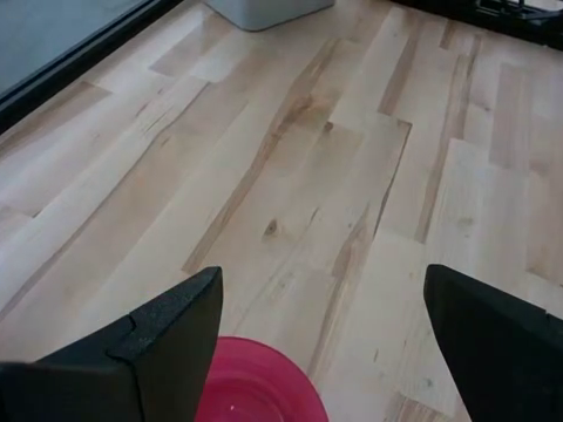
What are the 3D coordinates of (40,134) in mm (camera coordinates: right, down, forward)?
(-234, -75, 372)

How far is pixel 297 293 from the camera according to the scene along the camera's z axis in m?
0.292

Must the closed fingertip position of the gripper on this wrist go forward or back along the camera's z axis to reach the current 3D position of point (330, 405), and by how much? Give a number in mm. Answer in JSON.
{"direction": "forward", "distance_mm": 137}

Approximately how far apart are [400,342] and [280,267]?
0.106 m

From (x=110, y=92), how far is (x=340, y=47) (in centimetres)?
29.4

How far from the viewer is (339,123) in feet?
1.359

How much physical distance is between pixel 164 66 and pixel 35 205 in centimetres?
22.2

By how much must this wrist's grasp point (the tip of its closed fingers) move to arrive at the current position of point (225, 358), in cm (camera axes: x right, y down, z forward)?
(-4.7, 7.0, 12.4)

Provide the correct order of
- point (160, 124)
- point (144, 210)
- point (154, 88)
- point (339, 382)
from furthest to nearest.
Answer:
point (154, 88) > point (160, 124) > point (144, 210) > point (339, 382)

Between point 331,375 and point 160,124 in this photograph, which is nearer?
point 331,375

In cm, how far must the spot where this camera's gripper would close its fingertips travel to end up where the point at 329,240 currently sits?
21.7

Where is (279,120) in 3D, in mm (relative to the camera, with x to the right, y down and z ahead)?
(-2, -98, 411)

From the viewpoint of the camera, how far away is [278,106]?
1.392ft

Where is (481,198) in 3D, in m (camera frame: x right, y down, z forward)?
(0.195, -0.012, 0.364)

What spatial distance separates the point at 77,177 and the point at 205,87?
17.2 cm

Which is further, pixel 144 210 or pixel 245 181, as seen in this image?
pixel 245 181

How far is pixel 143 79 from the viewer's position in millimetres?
436

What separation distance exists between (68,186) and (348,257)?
9.90 inches

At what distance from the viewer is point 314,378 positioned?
25.6cm

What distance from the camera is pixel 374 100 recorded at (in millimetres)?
445

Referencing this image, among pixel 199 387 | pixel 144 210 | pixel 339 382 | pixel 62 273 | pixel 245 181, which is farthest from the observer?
pixel 245 181

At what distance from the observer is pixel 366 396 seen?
0.823ft

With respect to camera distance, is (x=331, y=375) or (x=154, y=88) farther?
(x=154, y=88)

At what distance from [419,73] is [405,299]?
1.058 ft

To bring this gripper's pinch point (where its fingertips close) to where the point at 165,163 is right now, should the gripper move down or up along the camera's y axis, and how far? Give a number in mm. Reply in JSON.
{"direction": "up", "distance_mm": 65}

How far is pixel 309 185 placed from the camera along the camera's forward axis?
35.9 cm

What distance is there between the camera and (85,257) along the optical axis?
0.977 ft
